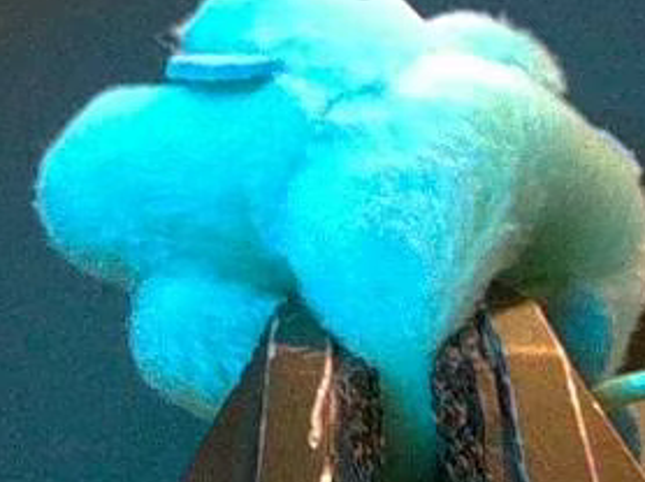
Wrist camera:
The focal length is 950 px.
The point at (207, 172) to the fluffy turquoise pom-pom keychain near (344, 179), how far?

approximately 2cm

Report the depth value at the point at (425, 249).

approximately 9cm

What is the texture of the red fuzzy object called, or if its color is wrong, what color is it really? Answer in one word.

Turquoise

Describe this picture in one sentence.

A gripper's two jaws are pinching part of a soft, fuzzy turquoise plush object in front of a dark background.

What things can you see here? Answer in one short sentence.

A fluffy turquoise plush object and two gripper jaws are in view against a dark background.

